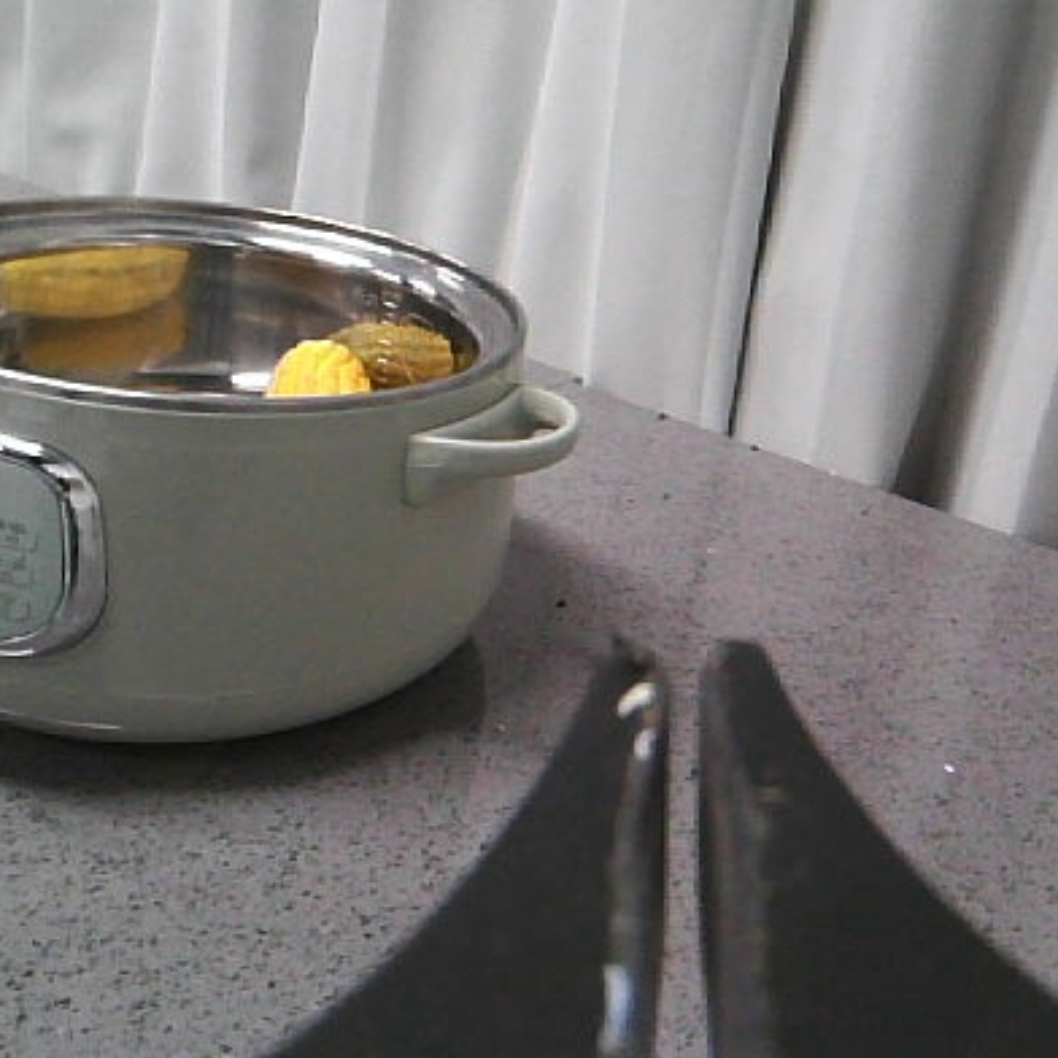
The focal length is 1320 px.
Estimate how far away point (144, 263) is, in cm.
57.1
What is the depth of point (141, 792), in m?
0.43
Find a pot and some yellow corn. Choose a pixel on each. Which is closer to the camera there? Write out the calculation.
Pot: at (236, 576), depth ≈ 41.6 cm
Yellow corn: at (319, 373), depth ≈ 53.6 cm
Comparison: 41.6 < 53.6
Closer to the camera: pot
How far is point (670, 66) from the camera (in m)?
0.79
